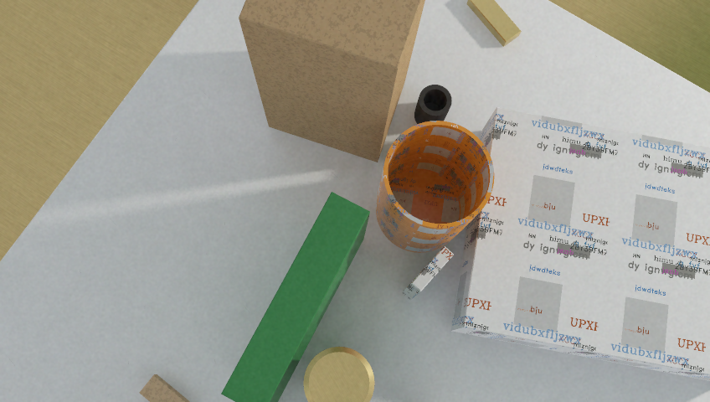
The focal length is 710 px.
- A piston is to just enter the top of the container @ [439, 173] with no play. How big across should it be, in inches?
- 3.2 inches
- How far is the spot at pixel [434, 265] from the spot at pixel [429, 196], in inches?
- 4.4 inches
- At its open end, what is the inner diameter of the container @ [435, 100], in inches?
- 0.9 inches
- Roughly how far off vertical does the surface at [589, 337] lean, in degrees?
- 90°
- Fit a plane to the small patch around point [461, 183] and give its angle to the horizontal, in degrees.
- 89°
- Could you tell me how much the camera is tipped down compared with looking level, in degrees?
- 77°
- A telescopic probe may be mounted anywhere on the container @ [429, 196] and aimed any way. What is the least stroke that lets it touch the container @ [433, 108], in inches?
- 1.5 inches
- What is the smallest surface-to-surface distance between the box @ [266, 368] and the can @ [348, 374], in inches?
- 0.5 inches
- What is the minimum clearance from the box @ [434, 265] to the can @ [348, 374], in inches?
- 2.9 inches
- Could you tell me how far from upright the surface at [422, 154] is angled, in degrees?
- 1°
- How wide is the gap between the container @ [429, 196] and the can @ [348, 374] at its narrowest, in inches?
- 4.3 inches
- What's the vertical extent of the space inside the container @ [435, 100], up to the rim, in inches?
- 1.4 inches
